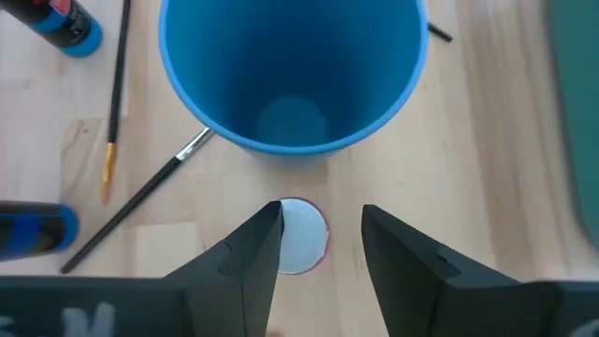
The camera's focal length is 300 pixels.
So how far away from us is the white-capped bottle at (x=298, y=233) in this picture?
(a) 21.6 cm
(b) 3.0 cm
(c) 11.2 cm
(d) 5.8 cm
c
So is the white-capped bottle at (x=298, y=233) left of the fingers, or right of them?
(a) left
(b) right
a
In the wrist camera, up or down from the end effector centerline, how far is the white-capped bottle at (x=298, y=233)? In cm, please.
0.6 cm down.
